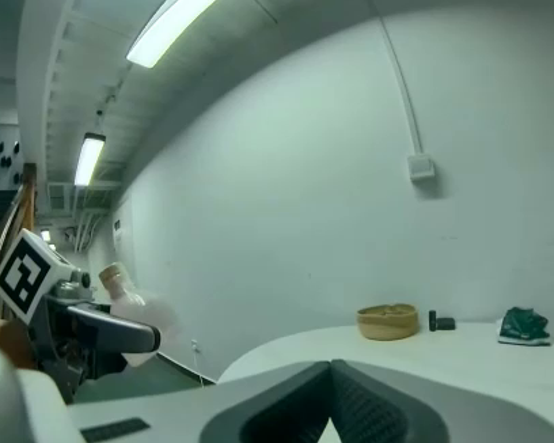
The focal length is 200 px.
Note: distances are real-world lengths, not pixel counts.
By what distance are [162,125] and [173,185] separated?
790 millimetres

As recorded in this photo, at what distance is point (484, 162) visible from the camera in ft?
1.613

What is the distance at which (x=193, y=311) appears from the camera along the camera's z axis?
153.5 centimetres

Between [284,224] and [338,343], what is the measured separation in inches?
23.13

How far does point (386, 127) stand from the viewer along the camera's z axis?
0.721 metres

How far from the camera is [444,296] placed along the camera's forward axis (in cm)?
54.2

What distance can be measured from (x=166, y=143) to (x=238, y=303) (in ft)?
5.337

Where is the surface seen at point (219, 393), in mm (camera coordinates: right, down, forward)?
(-26, 64, 64)

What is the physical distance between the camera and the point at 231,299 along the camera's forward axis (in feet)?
4.052

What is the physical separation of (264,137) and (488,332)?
130.3cm

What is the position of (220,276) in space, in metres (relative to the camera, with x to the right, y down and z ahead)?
(-0.369, 0.342, 1.299)

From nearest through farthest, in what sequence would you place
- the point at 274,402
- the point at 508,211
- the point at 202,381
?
1. the point at 274,402
2. the point at 508,211
3. the point at 202,381

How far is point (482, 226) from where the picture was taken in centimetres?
48.4

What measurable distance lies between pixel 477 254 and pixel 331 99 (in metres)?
0.883

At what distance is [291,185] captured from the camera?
0.985 meters

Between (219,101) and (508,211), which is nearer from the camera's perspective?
(508,211)

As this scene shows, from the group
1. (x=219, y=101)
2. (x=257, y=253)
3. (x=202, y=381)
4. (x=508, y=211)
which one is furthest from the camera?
(x=202, y=381)

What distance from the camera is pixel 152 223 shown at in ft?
6.615

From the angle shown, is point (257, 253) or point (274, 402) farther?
point (257, 253)

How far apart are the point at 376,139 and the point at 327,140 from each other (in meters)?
0.216

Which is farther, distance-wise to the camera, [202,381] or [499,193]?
[202,381]

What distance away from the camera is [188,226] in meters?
1.552

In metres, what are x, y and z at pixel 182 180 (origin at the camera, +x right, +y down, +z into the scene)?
(-0.744, -0.335, 1.632)
